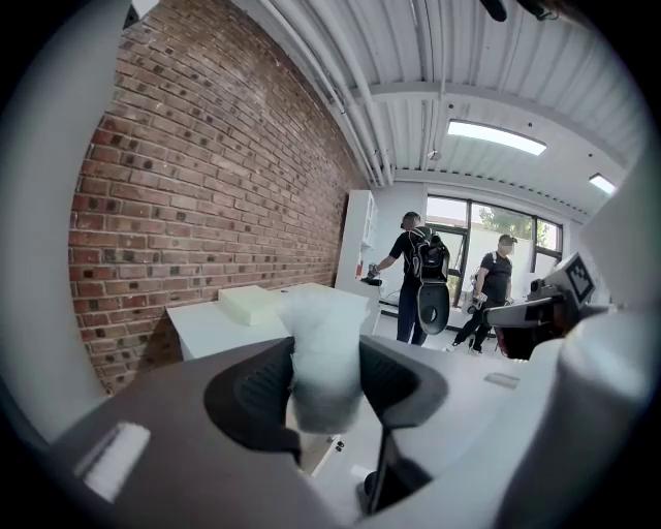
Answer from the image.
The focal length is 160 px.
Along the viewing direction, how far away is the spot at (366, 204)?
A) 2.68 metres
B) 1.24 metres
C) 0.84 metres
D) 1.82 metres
D
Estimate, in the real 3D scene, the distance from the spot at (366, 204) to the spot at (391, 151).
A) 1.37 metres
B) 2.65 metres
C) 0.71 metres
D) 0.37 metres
A
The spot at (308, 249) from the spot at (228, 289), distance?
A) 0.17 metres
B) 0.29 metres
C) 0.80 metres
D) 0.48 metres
C
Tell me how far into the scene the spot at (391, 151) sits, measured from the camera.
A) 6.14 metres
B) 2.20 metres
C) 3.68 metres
B
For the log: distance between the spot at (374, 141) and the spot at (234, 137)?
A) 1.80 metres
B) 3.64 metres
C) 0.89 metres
A
